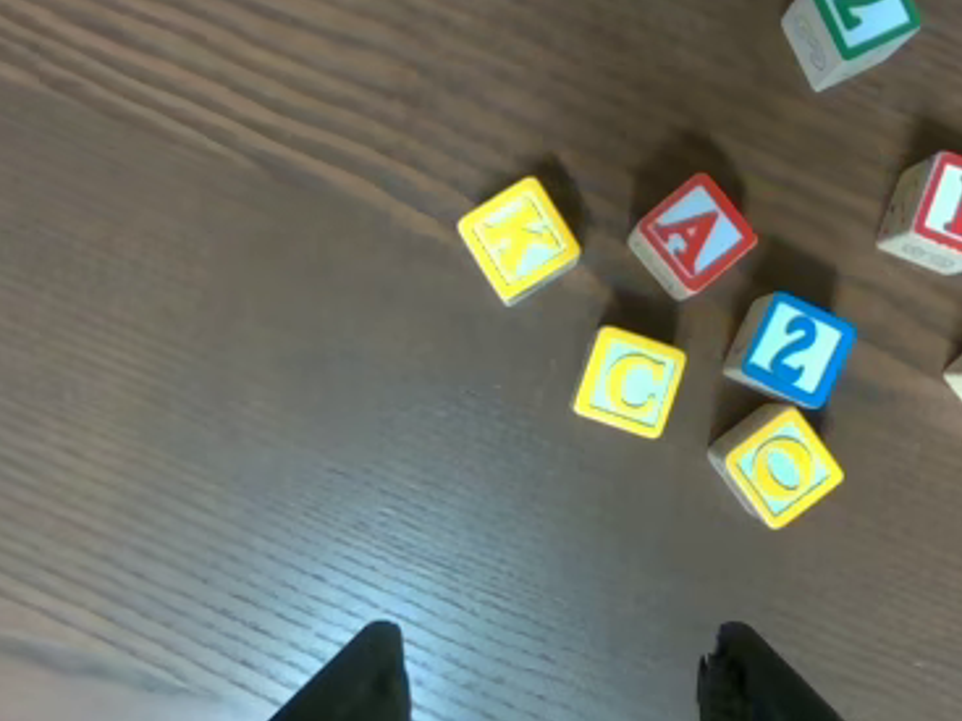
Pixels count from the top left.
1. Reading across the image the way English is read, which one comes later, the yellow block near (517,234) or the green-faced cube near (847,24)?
the green-faced cube
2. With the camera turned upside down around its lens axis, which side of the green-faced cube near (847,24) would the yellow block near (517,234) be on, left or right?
right
